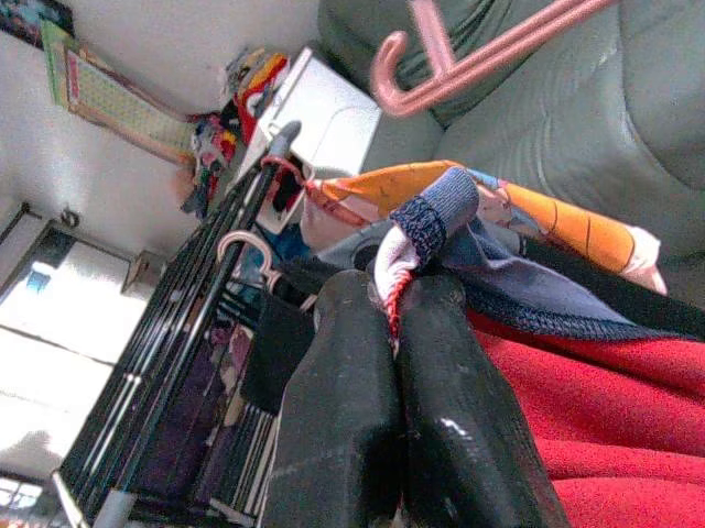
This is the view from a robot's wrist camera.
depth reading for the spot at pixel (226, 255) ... 53.7 centimetres
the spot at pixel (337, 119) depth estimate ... 118.7 centimetres
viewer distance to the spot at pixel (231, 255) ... 53.7 centimetres
